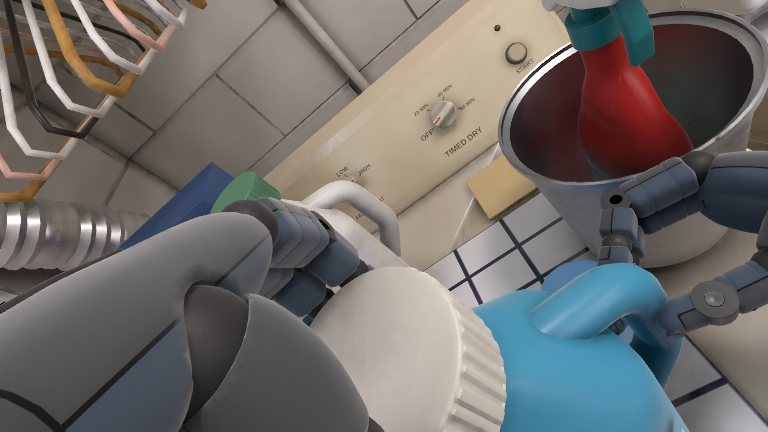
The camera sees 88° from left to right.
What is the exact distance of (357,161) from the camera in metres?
0.637

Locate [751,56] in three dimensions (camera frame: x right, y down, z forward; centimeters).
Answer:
(24.3, -10.5, 26.2)

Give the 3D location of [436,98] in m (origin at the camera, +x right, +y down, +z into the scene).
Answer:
(0.079, -0.177, 0.596)

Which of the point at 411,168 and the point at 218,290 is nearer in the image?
the point at 218,290

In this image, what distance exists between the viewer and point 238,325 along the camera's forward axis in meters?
0.069

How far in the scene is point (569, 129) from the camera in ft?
1.354

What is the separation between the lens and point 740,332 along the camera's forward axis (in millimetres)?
308

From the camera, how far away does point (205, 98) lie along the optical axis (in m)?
0.883

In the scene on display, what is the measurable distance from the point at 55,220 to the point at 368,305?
62.0 cm

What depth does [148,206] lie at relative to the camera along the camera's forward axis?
0.894 m

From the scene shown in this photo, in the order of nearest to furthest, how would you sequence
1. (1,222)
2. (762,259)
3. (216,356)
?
(216,356), (762,259), (1,222)

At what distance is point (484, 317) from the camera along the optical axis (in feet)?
0.565

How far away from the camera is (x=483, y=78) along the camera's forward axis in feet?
1.897

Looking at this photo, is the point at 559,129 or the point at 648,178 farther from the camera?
the point at 559,129

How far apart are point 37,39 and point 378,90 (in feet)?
1.342

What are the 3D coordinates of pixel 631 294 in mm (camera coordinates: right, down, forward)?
(111, 35, 177)

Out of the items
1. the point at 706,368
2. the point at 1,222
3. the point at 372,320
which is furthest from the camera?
the point at 1,222

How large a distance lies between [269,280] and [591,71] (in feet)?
0.896

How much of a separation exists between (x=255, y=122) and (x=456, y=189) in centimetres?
56.9

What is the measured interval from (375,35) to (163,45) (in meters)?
0.592

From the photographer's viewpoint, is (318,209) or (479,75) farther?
(479,75)

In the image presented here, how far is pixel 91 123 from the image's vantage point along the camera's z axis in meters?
0.389

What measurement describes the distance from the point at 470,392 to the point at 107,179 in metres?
0.964
